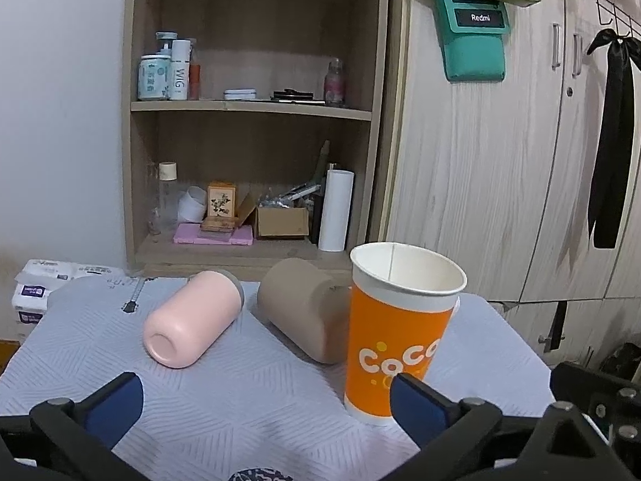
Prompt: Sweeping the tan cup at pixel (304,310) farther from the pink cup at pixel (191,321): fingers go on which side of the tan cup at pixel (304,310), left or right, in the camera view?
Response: left

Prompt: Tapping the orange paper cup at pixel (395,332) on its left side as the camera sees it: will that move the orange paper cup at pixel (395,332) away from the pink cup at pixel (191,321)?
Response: yes

